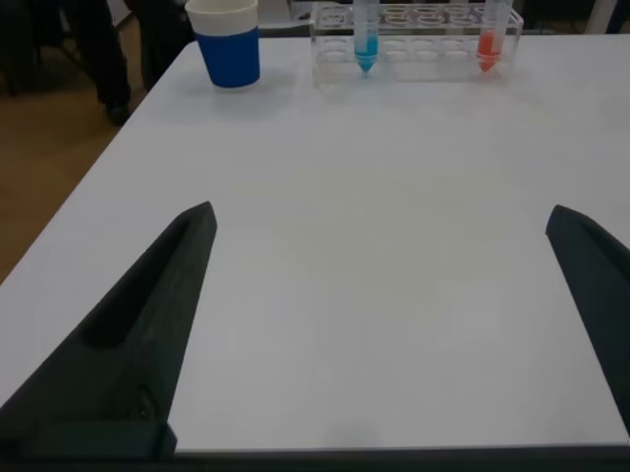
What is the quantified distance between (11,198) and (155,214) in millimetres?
1592

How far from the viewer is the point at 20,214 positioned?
1544 mm

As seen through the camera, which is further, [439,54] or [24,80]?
[24,80]

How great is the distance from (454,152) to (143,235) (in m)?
0.28

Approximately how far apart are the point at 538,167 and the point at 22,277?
0.42 meters

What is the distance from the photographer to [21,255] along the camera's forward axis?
1392 millimetres

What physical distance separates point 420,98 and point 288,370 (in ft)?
1.17

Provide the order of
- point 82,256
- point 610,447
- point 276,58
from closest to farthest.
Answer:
point 610,447 < point 82,256 < point 276,58

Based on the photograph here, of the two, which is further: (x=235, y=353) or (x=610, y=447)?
(x=235, y=353)

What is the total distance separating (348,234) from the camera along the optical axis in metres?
0.32

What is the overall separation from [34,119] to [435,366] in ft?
7.72

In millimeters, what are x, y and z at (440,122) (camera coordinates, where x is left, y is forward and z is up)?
(-132, 437, 120)

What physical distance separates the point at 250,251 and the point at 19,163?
1.88 metres

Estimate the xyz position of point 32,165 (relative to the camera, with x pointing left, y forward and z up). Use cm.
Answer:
(112.5, 177.1, 28.1)

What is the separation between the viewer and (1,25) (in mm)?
1991

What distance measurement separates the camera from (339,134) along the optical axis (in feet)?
1.41

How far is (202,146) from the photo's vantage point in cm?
42.7

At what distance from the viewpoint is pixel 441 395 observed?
227 mm

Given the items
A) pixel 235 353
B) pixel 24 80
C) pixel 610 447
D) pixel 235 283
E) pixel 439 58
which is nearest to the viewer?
pixel 610 447

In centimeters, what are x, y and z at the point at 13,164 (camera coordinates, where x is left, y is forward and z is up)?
(120.0, 177.8, 28.7)

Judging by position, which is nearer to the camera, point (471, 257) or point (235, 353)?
point (235, 353)

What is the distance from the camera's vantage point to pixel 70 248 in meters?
0.33

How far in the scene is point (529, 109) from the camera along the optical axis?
44.7cm
